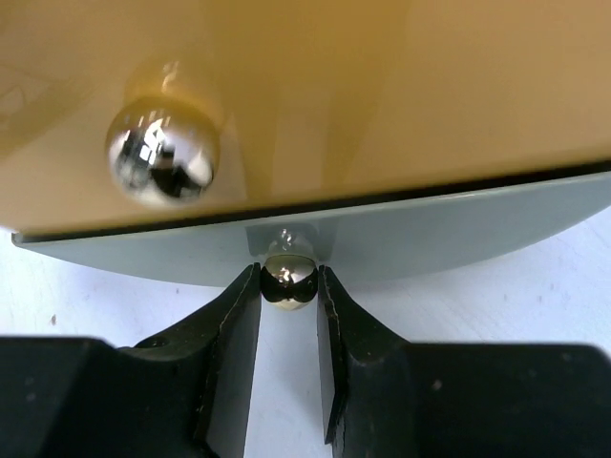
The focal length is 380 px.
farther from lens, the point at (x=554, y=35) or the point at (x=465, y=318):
point at (x=465, y=318)
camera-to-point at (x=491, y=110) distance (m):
0.075
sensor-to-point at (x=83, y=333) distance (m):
0.241
